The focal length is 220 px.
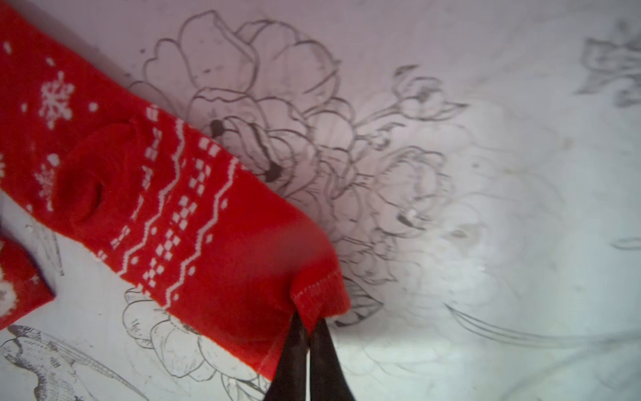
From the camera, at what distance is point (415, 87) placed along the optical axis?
0.076 metres

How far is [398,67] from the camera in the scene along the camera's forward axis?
0.076 m

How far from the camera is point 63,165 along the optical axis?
0.097 m

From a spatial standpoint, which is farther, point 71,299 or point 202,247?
point 71,299

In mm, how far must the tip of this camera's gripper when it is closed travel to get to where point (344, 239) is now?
37

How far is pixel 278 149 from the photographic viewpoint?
90 millimetres

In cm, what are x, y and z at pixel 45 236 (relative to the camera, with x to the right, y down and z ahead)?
(-14.5, 2.1, 12.3)

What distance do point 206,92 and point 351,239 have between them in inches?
3.17

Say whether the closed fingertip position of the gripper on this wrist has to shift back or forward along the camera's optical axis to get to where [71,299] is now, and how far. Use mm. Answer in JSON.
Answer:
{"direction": "forward", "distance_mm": 35}

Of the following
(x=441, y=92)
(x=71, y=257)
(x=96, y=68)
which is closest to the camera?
(x=441, y=92)

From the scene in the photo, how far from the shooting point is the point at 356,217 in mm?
90

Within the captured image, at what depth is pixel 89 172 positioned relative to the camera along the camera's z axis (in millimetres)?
97

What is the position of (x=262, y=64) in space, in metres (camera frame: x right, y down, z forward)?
(-0.017, -0.046, 0.084)

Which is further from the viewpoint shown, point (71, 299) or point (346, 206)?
point (71, 299)

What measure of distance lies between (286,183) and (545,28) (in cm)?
9.4

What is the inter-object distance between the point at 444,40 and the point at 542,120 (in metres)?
0.039

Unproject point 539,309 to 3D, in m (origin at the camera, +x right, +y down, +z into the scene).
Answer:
(0.087, 0.040, 0.085)

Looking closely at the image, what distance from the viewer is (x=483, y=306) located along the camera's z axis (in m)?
0.088

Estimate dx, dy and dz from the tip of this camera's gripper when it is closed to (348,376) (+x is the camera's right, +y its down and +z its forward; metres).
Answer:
(0.018, 0.030, 0.012)

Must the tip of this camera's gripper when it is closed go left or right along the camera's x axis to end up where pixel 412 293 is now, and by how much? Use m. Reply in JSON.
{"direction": "right", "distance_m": 0.042}

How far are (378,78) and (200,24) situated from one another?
6.9cm

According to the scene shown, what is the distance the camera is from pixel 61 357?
0.473ft

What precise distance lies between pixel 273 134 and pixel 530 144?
0.291 feet

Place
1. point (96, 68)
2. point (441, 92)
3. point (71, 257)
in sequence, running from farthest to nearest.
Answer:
point (71, 257) → point (96, 68) → point (441, 92)

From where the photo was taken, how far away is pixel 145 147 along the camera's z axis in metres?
0.091

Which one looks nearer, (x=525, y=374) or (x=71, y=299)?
(x=525, y=374)

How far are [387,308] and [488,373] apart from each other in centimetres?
4.8
